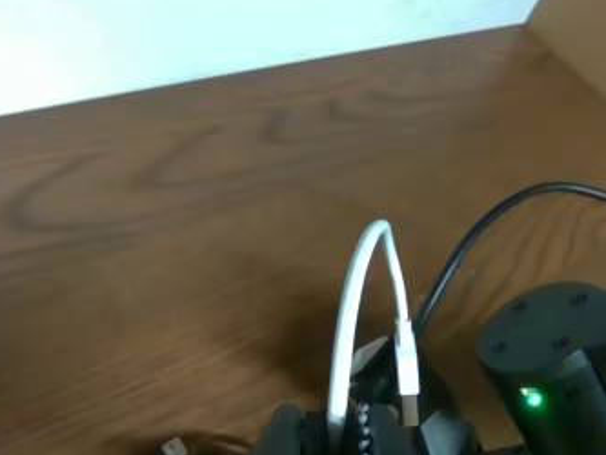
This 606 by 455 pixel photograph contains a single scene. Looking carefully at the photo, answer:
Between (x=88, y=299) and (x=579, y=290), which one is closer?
(x=579, y=290)

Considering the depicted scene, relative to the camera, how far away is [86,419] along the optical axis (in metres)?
0.37

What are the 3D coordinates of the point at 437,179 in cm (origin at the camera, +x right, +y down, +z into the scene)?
(14.2, -5.1, 61.6)

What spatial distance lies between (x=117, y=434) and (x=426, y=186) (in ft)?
1.24

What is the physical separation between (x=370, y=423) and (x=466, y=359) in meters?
0.42

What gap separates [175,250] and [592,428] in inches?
12.99

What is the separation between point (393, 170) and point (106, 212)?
0.29 metres

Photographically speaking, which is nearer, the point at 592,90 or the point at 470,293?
the point at 470,293

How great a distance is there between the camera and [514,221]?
24.13 inches

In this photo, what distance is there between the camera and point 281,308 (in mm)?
461

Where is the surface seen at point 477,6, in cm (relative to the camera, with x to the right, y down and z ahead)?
(24.2, -30.5, 80.4)

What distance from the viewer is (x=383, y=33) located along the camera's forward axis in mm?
726

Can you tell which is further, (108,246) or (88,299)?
(108,246)

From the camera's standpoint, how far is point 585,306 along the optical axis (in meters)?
0.23

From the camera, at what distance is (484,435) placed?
444 millimetres

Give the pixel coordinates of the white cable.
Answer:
[344, 328]

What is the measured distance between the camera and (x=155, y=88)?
57.5 centimetres

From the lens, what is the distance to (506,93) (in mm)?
772
